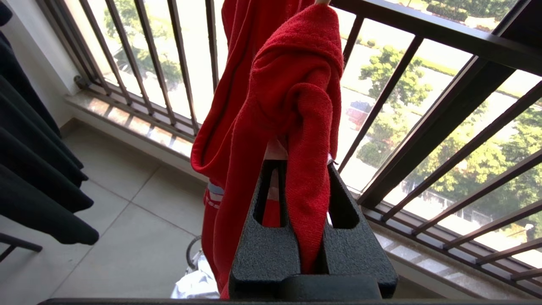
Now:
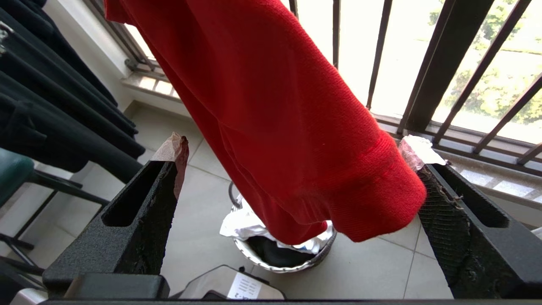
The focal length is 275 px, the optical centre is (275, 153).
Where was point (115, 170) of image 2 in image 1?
[61, 228]
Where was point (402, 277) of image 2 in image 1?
out of view
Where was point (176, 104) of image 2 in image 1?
[129, 136]
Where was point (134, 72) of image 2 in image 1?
[83, 91]
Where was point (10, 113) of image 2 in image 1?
out of view
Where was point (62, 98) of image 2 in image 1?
[12, 144]
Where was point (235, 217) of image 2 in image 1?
[190, 281]
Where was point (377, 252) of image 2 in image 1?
out of view
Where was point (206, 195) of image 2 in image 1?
[149, 241]
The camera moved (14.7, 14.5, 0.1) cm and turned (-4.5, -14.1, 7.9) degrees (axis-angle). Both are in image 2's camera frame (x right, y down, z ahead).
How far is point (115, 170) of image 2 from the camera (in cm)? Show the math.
Match in image 1: (61, 228)
Lens distortion: small
Corrected for the turn = (61, 228) rotated by (4.5, 14.1, -7.9) degrees = (165, 217)
Shift in x = 165 - 115 = 50 px
Pixels from centre = 165 - 275 = -110 px
Depth = (focal length * move right - pixels from centre * move ahead) / shift = (275 * 14.7 - (-110) * 0.1) / 50 = (4042.5 - (-11)) / 50 = 4053.5 / 50 = 81.1 cm
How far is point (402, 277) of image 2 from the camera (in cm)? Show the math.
Match in image 1: out of view, so can't triangulate
Estimated depth ~ 105.8 cm
